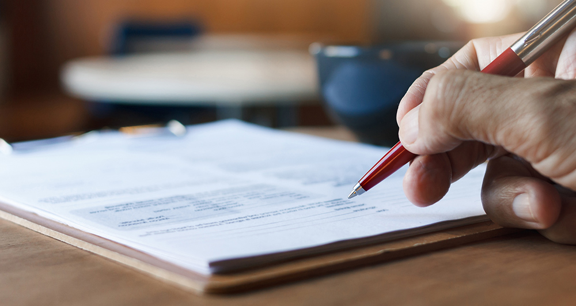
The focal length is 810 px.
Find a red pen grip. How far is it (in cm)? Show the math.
Location: (404, 155)
Edge pixels: (362, 186), (517, 55)
Span in pixels = √((517 − 362)² + (186 − 55)²) = 203 px
Actual span ≈ 5.8 cm
Depth = focal length × actual span ÷ span in pixels = 810 × 5.8 ÷ 203 = 23.1 cm
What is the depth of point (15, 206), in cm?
25.0
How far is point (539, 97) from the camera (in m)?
0.195
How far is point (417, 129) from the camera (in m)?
0.214
